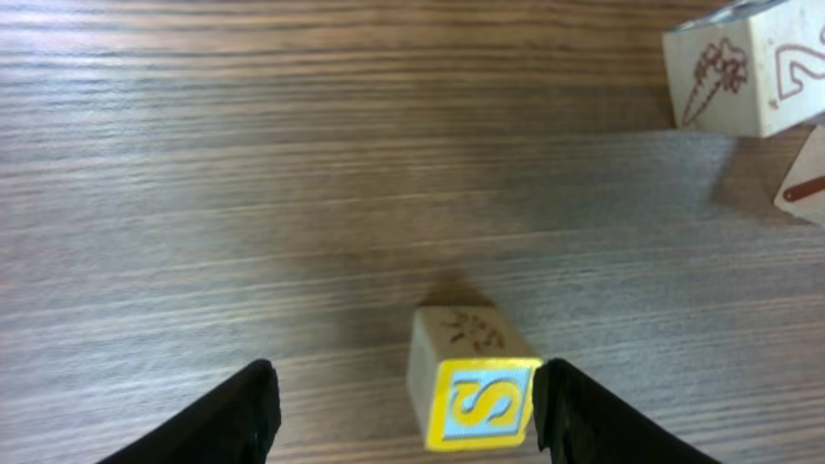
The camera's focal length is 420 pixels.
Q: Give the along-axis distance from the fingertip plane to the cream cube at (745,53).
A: Close to 0.038 m.
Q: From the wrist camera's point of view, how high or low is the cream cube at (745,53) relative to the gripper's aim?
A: I'd say 0.067 m up.
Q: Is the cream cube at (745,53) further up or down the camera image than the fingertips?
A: In the camera image, the cream cube at (745,53) appears further up.
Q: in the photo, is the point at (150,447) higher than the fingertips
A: No.
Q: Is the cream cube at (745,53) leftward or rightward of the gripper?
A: Right for the cream cube at (745,53).
